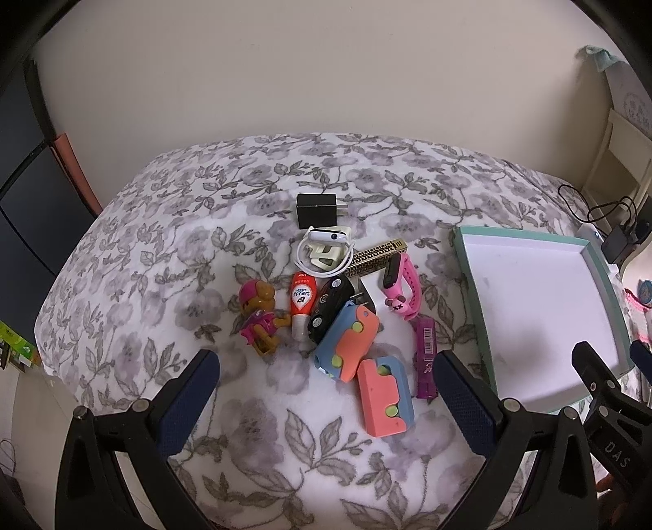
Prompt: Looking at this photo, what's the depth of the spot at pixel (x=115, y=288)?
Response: around 313 millimeters

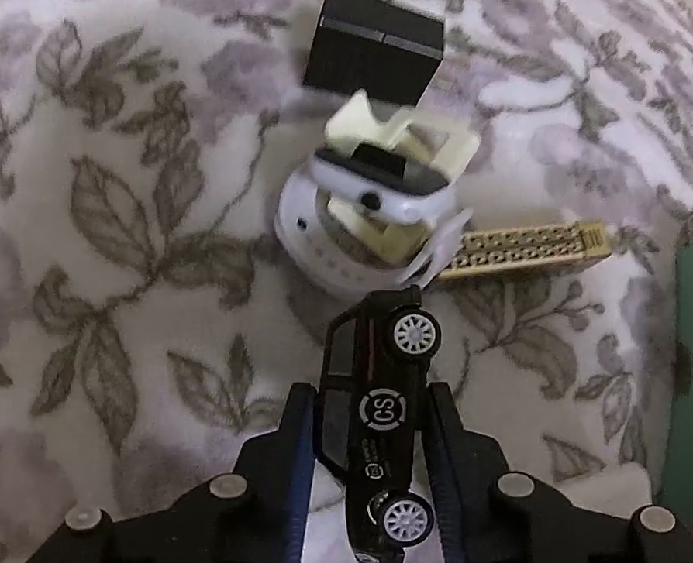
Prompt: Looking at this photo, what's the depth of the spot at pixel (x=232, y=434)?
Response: around 145 millimeters

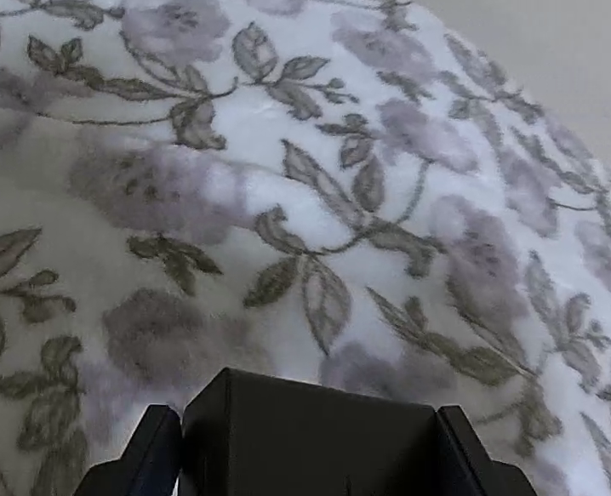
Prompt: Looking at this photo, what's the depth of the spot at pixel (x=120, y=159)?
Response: around 199 millimeters

